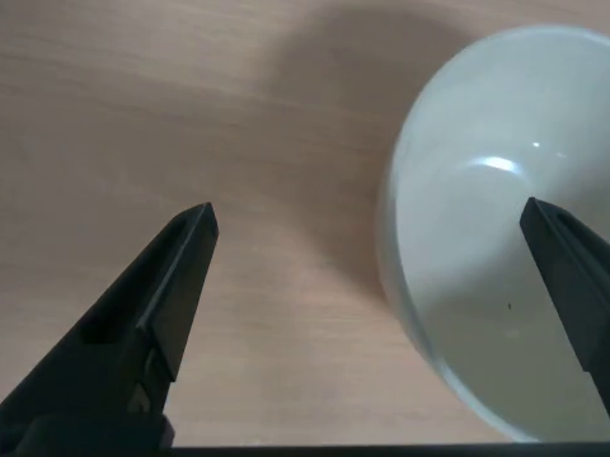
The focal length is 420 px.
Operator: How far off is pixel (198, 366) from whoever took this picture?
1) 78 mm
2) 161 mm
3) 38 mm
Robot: 2) 161 mm
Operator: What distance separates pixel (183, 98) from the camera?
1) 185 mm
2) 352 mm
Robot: 1) 185 mm
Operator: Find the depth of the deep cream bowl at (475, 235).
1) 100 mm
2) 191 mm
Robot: 2) 191 mm
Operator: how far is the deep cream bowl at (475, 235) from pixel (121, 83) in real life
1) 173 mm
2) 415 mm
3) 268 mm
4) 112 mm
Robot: 1) 173 mm
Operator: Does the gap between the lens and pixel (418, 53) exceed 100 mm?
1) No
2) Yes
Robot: 2) Yes
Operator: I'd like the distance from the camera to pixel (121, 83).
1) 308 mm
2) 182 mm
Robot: 2) 182 mm
